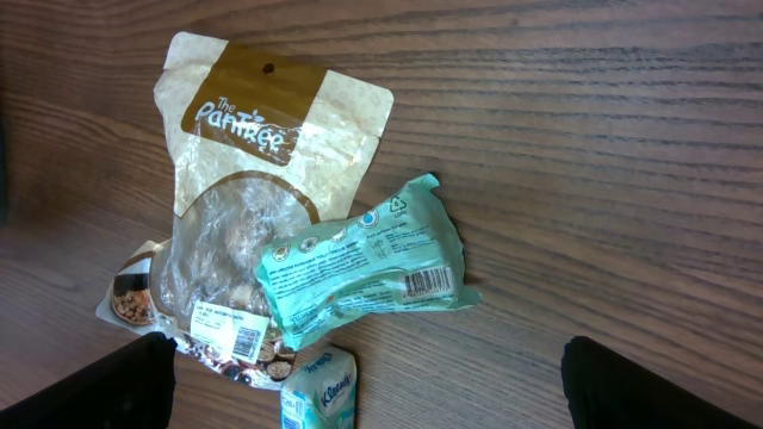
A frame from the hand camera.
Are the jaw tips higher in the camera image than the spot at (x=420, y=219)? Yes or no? No.
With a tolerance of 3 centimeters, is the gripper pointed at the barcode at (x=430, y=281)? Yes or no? No.
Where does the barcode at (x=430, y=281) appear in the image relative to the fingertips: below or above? The barcode at (x=430, y=281) appears above the fingertips in the image.
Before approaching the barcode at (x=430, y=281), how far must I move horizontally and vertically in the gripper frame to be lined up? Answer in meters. To center the barcode at (x=430, y=281) on the tool axis, the gripper moves 0.028 meters to the right and 0.052 meters down.
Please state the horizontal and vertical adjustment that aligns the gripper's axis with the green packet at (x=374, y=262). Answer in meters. You'd move 0.002 meters to the left and 0.045 meters down.
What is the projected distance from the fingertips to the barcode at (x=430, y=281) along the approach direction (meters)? 0.106 meters or so.
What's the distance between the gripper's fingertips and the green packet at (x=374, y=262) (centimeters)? I estimate 12.3 centimeters.
